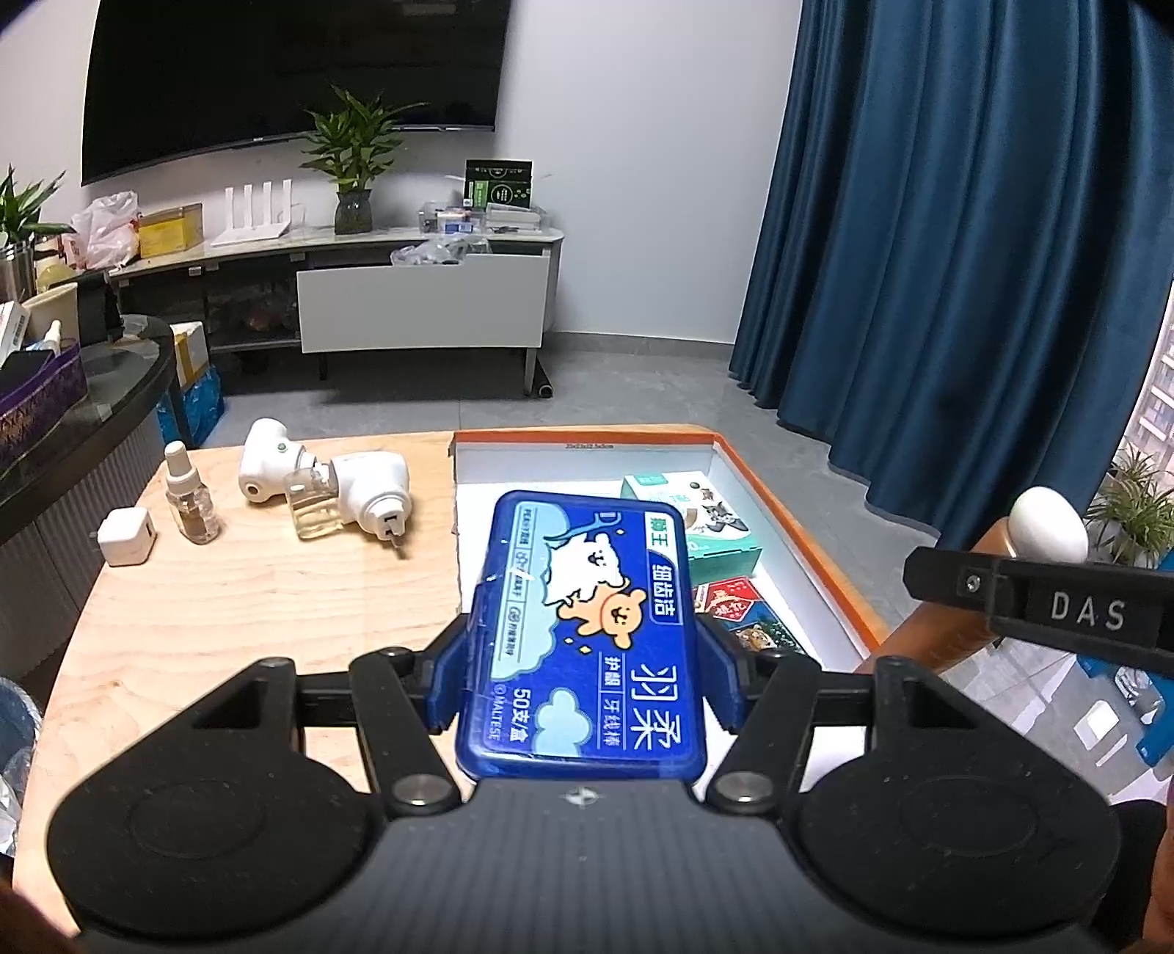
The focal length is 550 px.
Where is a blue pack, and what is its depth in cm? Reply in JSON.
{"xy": [580, 684], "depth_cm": 12.1}
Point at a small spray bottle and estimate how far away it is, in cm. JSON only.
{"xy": [189, 498], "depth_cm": 32.4}
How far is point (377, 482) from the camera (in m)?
0.359
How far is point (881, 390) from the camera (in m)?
1.211
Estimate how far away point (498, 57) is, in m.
1.152
